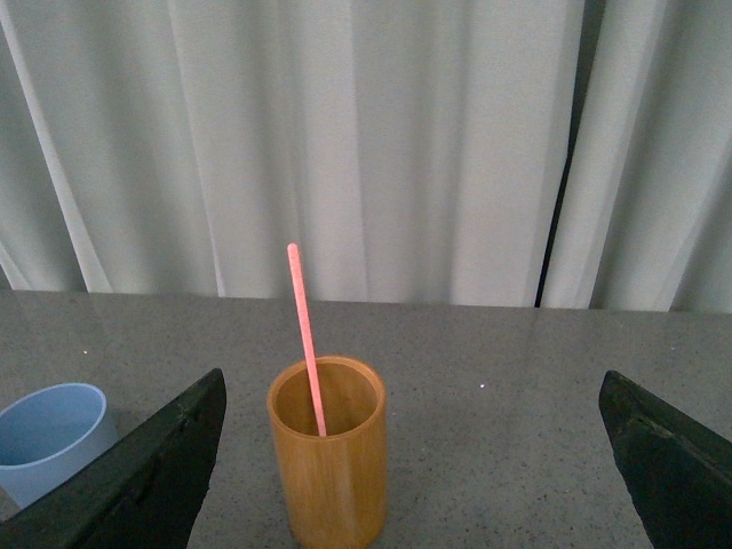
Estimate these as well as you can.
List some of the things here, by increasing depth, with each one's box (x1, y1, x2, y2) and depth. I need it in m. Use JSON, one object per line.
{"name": "orange cup", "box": [268, 356, 387, 549], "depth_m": 0.298}
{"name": "pink straw", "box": [287, 242, 326, 437], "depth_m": 0.333}
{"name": "blue cup", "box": [0, 383, 119, 508], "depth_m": 0.365}
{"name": "white curtain", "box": [0, 0, 732, 310], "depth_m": 0.551}

